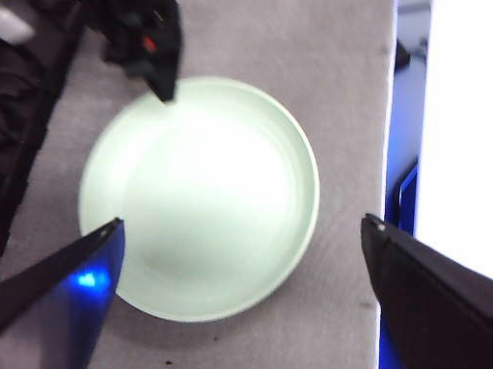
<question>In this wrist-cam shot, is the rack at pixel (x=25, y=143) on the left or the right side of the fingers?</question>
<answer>left</answer>
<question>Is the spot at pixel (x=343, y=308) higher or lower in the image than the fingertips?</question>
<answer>lower</answer>
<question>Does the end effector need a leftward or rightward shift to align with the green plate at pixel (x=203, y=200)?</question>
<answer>left</answer>
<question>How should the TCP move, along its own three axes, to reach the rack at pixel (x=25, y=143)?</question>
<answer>21.6 cm to the left, 8.2 cm down and 29.3 cm forward</answer>
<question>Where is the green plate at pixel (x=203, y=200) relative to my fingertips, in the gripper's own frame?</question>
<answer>3.5 cm to the left, 10.6 cm down and 21.7 cm forward</answer>
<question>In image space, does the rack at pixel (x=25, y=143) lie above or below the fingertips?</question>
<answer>above</answer>
